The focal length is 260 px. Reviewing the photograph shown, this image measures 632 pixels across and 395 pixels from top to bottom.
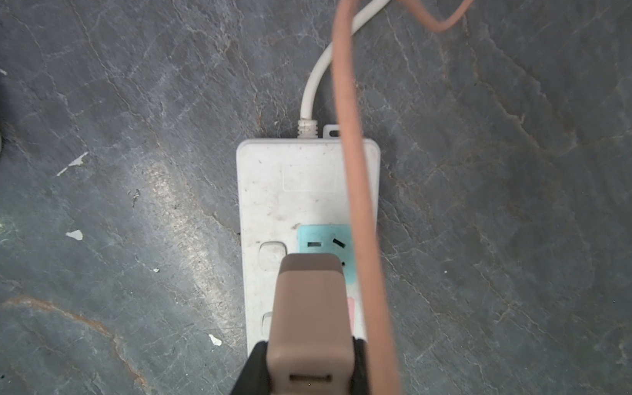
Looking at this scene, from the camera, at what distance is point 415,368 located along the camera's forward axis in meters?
0.201

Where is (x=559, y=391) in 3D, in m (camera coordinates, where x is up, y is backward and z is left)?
(-0.148, -0.213, -0.198)

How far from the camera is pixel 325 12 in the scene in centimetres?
15.5

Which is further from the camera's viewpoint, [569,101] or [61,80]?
[569,101]

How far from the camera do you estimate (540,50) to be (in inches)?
6.55

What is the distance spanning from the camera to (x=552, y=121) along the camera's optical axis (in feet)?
0.573

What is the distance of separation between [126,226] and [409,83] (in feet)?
0.670

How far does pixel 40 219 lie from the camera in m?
0.165

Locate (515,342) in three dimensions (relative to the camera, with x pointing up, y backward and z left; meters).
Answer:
(-0.106, -0.202, -0.154)

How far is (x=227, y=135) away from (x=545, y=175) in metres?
0.214

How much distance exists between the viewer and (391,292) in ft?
0.619

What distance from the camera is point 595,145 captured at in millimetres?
179

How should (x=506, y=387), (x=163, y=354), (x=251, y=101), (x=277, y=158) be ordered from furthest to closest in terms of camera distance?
(x=506, y=387), (x=163, y=354), (x=251, y=101), (x=277, y=158)

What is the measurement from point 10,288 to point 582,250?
40.7 cm

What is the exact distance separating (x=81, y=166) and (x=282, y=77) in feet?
0.455

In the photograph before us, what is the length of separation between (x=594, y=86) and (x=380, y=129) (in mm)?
138

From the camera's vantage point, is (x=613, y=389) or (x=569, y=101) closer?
(x=569, y=101)

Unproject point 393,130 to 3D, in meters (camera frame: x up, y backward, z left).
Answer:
(0.040, -0.169, -0.049)

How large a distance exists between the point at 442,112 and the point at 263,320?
166 mm

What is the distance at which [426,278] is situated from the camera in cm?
18.9

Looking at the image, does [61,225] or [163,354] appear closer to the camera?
[61,225]

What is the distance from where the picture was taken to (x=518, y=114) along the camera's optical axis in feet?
0.566

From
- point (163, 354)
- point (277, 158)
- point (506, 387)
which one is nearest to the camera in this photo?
point (277, 158)
